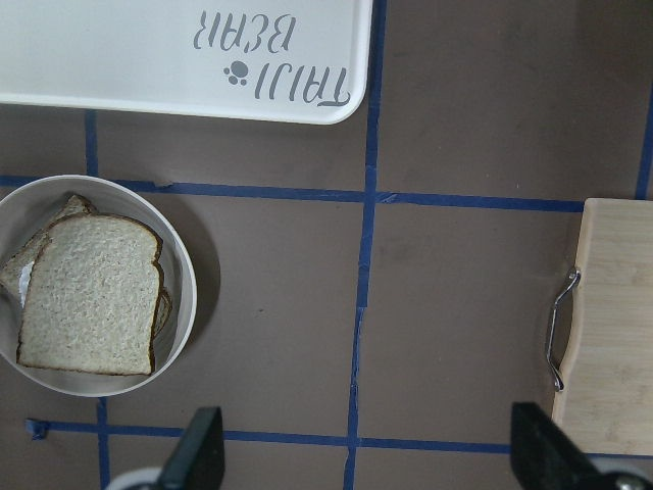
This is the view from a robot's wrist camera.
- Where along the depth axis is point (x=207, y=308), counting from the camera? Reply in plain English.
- About 43.6 centimeters.
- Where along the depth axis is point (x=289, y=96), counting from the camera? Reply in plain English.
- About 39.8 centimeters.
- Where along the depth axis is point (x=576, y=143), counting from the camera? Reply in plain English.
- About 40.5 centimeters.
